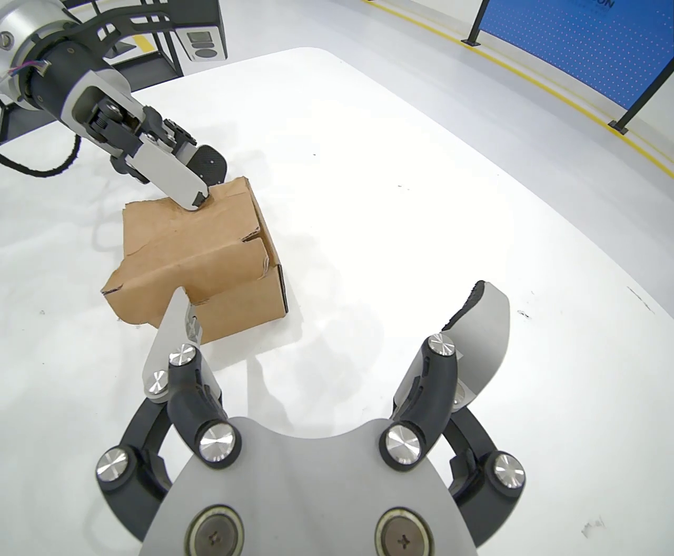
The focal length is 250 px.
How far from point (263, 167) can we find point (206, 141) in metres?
0.090

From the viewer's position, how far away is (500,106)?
5.240ft

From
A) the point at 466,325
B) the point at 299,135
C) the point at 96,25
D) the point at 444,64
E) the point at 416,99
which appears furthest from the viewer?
the point at 444,64

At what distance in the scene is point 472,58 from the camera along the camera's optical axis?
6.262ft

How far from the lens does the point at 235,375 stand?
194 mm

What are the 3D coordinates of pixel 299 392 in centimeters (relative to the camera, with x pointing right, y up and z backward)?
(-1.4, -8.8, -18.9)

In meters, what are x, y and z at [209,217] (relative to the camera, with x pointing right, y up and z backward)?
(-0.069, 0.037, -0.163)

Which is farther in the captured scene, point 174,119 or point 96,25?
point 174,119

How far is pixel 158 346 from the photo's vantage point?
0.300 feet

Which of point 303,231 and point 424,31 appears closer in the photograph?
point 303,231

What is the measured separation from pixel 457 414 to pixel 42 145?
535 mm

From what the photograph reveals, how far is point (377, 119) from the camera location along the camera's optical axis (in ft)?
1.138

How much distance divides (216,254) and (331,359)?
0.391ft

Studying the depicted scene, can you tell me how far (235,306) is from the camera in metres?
0.173

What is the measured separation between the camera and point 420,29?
2145mm

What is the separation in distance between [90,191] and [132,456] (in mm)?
334

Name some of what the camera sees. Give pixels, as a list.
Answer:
- black cable (41, 174)

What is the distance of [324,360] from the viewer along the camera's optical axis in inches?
7.86
